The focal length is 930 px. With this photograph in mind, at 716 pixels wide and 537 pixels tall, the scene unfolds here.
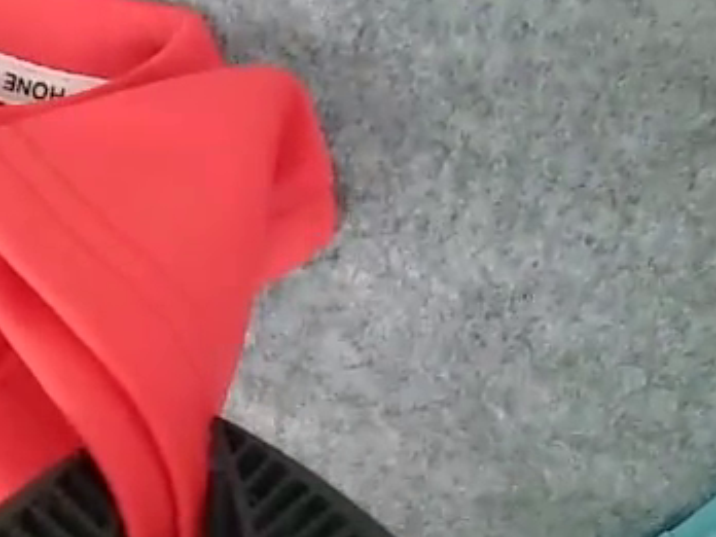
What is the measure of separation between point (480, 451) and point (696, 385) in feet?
0.168

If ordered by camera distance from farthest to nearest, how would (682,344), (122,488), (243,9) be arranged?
(682,344) > (243,9) > (122,488)

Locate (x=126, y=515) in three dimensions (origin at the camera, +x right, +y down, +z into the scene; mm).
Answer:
(-28, 30, 109)

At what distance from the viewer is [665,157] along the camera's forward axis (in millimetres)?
210

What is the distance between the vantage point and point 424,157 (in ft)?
0.667

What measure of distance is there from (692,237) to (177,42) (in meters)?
0.120

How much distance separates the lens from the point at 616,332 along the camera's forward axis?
0.217 m

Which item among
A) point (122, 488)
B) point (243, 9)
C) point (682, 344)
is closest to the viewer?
point (122, 488)

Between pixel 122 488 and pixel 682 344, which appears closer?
pixel 122 488

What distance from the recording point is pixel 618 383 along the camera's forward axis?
22.0 centimetres

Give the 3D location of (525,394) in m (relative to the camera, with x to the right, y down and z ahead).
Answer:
(0.038, 0.029, 0.218)

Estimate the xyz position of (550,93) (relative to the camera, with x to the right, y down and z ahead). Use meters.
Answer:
(0.040, -0.037, 0.204)

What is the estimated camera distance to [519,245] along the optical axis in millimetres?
210

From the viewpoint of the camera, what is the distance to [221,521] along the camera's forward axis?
0.386ft

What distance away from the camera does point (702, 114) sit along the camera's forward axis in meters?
0.209

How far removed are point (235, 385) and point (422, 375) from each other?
43 mm

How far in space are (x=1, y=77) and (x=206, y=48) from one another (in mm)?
42

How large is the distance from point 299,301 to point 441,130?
0.159 feet

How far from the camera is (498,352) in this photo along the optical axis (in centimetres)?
21.5

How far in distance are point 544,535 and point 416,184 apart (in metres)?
0.090

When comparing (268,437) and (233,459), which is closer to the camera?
(233,459)

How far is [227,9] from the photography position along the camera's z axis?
0.633 ft

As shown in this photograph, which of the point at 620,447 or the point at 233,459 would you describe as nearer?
the point at 233,459
